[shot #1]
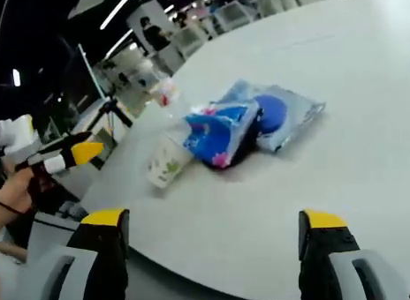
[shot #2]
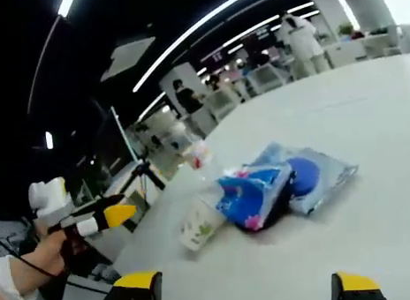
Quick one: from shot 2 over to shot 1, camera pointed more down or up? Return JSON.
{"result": "down"}
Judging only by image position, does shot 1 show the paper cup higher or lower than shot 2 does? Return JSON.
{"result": "higher"}
